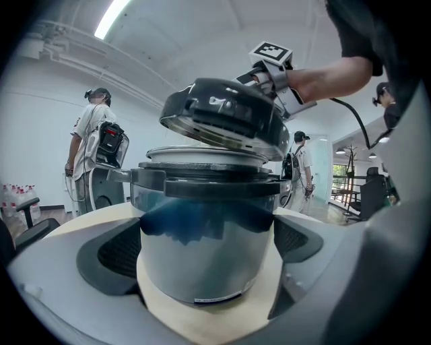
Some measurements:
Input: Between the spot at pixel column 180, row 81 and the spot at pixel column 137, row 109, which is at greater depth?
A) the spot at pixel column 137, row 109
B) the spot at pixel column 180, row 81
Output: B) the spot at pixel column 180, row 81
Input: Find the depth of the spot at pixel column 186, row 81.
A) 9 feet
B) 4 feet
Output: A) 9 feet
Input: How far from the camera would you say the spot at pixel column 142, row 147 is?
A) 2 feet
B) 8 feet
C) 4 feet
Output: B) 8 feet
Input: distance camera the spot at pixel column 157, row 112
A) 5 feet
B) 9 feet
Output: B) 9 feet
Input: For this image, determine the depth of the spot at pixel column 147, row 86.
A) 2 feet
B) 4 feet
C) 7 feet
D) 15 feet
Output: C) 7 feet
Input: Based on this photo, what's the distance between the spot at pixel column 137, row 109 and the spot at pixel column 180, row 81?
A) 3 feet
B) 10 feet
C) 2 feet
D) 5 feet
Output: D) 5 feet
